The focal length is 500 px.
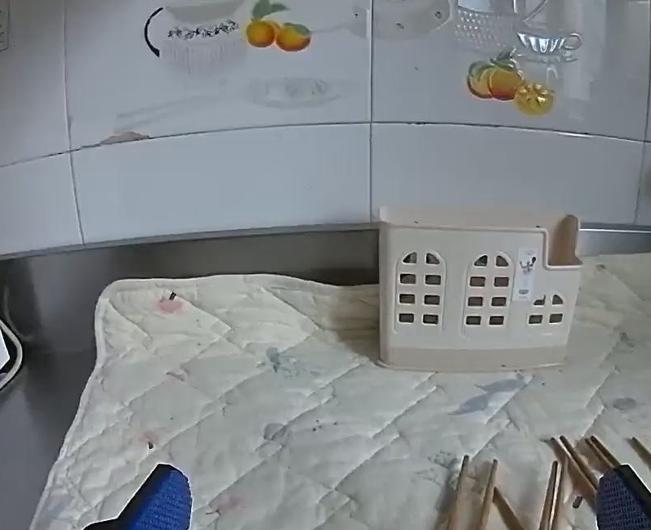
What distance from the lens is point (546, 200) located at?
21.08 inches

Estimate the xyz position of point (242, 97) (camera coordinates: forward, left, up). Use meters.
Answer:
(0.494, 0.088, 0.172)

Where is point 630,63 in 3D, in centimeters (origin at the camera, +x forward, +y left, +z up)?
(47.7, -34.3, 25.0)

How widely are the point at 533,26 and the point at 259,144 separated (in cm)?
31.9

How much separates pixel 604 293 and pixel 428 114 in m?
0.291

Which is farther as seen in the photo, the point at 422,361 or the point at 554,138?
the point at 554,138

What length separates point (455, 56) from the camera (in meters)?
0.482

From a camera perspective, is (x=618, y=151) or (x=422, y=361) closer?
(x=422, y=361)

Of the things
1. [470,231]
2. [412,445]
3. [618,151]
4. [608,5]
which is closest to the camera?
[412,445]

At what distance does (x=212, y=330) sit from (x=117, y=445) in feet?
0.585

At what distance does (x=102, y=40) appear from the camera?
0.464m

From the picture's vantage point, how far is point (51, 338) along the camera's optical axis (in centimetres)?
56.0

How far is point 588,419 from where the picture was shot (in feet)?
1.216

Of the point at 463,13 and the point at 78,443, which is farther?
the point at 463,13

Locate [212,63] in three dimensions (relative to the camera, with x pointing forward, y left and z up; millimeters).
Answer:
(481, 119, 208)

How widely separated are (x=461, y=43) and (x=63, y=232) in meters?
0.483

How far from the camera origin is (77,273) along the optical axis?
53.6 centimetres

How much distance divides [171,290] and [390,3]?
37.1 centimetres

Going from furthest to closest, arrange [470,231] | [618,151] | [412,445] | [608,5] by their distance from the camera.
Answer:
[618,151] → [608,5] → [470,231] → [412,445]

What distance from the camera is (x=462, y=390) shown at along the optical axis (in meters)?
0.428

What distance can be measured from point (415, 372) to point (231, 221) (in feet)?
0.820

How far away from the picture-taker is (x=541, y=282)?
0.429 meters

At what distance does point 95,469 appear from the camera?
34.3 cm
